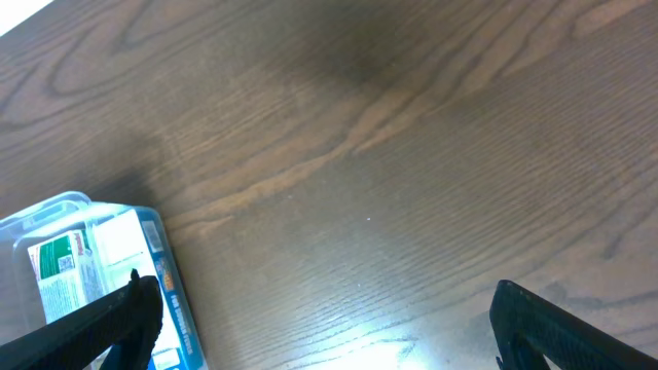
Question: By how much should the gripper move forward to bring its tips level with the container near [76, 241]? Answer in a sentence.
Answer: The forward distance from the fingertips along the gripper's axis to the container near [76, 241] is 0.187 metres.

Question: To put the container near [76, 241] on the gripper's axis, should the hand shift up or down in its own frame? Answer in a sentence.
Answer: In the gripper's frame, the vertical direction toward the container near [76, 241] is down.

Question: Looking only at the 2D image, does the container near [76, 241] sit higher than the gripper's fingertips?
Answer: Yes.

